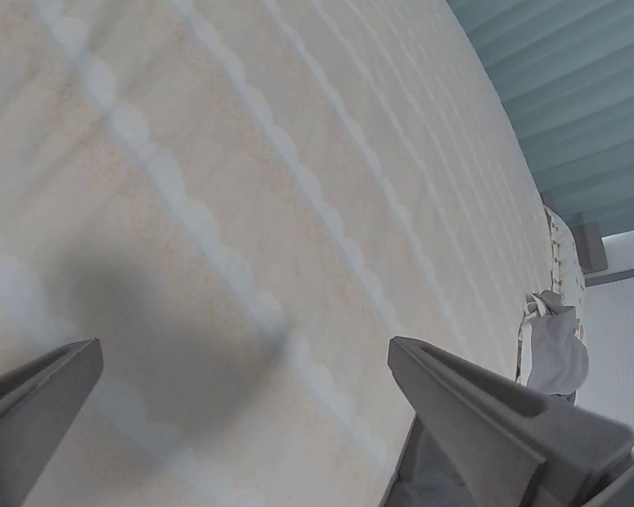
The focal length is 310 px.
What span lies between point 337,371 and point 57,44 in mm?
230

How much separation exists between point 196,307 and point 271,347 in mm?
46

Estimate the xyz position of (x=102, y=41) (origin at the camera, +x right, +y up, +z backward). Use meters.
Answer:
(-0.098, 0.098, -0.101)

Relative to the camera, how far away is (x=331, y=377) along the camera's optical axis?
18.7cm

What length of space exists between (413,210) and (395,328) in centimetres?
10.7

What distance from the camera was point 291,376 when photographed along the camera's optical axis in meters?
0.165

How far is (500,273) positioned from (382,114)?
0.360 m

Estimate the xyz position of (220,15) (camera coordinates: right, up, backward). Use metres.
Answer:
(-0.054, 0.148, -0.153)

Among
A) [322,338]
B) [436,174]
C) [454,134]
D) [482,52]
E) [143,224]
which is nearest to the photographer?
[143,224]

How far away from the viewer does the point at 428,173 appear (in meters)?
0.325

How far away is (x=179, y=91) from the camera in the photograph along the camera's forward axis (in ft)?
0.428

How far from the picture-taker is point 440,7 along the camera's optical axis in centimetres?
73.0

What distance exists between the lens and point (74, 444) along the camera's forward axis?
0.087m

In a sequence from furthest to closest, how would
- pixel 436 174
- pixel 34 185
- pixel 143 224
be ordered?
pixel 436 174 > pixel 143 224 > pixel 34 185

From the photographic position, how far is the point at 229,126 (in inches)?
5.93

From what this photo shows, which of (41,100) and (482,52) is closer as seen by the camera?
(41,100)

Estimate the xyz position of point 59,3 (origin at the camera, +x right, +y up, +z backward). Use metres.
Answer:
(-0.118, 0.116, -0.083)

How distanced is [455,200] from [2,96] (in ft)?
1.382

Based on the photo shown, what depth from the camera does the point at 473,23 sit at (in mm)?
1131

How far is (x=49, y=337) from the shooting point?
85mm

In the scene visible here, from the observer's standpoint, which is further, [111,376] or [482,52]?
[482,52]

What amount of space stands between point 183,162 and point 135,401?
0.345 feet
